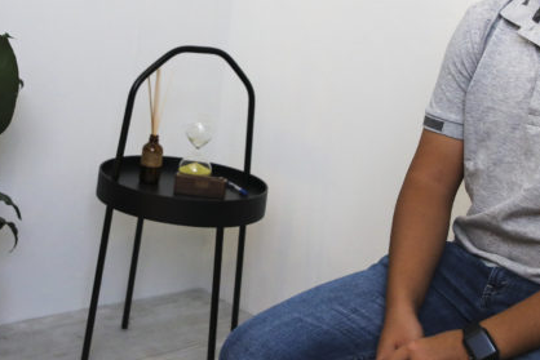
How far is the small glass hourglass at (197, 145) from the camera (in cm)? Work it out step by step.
Opposite edges: (195, 121), (194, 175)
Physical size ≈ 13.4 cm
Size in pixels = √((195 - 194)² + (175 - 121)²) = 54 px
Focal length ≈ 890 px
Depth = focal length · physical size / size in pixels = 890 · 13.4 / 54 = 220.9 cm
